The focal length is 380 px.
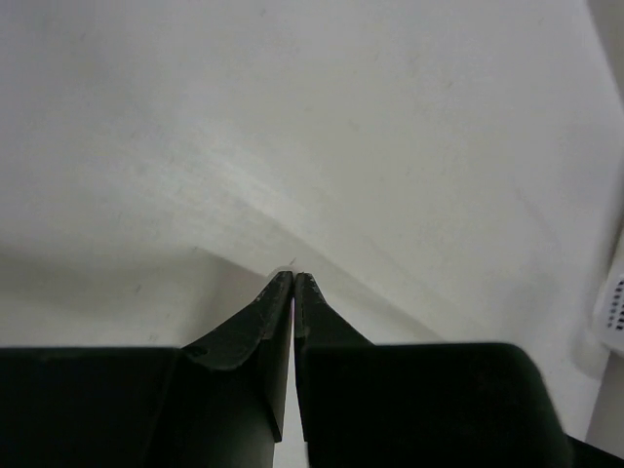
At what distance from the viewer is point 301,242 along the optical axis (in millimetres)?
210

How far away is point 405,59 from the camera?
237 mm

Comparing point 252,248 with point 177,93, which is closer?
point 177,93

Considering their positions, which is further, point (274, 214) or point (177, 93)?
point (274, 214)

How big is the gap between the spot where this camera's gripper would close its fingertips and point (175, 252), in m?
0.057

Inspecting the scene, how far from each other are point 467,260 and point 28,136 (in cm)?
30.2

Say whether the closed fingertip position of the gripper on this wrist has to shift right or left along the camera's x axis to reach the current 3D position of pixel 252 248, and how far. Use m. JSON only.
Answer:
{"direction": "left", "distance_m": 0.022}

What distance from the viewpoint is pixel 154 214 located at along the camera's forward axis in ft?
0.528

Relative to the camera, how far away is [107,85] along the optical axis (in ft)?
0.471

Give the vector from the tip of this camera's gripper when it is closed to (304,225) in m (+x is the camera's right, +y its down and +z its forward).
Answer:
(0.005, -0.024, 0.060)

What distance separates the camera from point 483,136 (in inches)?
11.98

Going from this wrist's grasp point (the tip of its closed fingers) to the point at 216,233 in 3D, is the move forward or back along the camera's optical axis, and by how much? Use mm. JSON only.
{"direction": "forward", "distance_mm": 30}

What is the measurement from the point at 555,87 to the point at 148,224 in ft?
1.320

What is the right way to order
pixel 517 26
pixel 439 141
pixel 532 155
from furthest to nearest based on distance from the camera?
pixel 532 155 > pixel 517 26 > pixel 439 141

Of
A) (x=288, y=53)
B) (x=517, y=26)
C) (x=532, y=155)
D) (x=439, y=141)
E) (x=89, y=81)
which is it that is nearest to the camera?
(x=89, y=81)

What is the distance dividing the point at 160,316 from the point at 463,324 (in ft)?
0.857

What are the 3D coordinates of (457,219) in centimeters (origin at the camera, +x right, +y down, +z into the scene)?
(12.1, -1.5, 29.9)

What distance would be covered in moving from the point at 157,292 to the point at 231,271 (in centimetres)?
3.6

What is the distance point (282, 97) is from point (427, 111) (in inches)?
4.66

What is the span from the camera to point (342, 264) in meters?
0.231

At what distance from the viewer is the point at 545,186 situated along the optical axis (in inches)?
15.32

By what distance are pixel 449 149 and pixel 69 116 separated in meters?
0.240

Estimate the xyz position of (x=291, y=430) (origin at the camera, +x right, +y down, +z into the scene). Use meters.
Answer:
(-0.008, 0.114, 0.225)

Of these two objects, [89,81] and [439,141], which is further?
[439,141]

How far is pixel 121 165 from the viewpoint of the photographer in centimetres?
15.0

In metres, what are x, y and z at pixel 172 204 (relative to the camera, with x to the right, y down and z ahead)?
(-0.058, -0.015, 0.165)

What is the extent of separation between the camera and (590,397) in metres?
0.607
